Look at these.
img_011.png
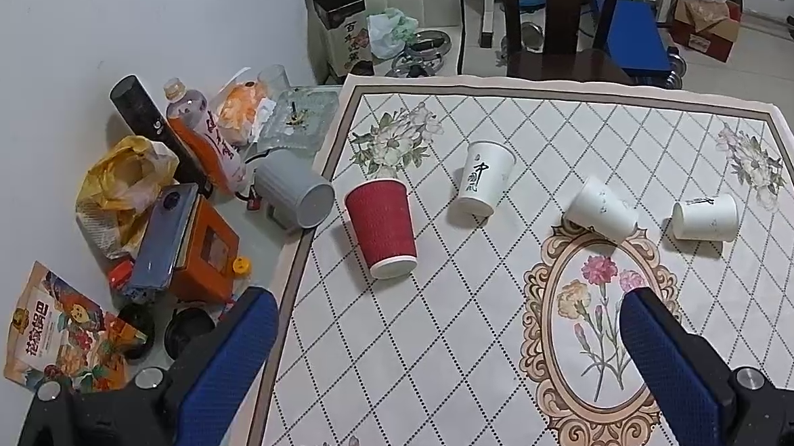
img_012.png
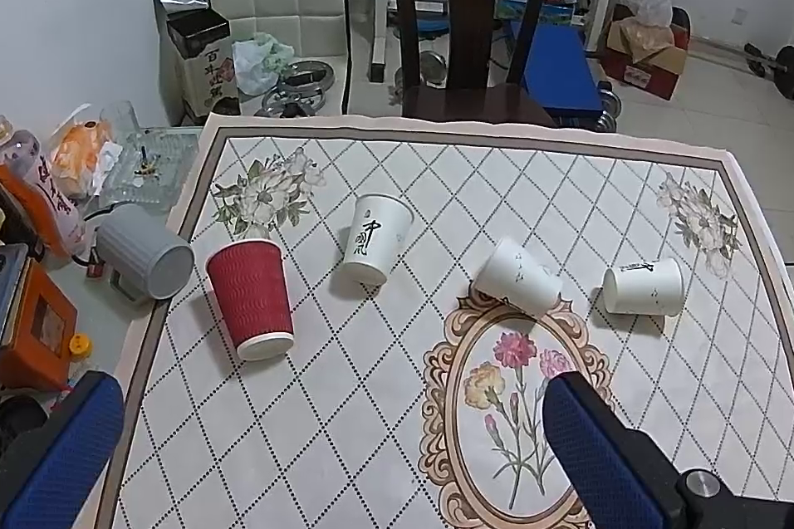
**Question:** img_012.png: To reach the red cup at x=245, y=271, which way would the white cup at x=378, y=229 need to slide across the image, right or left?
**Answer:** Left.

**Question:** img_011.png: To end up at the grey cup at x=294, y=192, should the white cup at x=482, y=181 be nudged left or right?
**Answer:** Left.

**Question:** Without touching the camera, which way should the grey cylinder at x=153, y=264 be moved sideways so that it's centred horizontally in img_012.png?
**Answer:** Right.

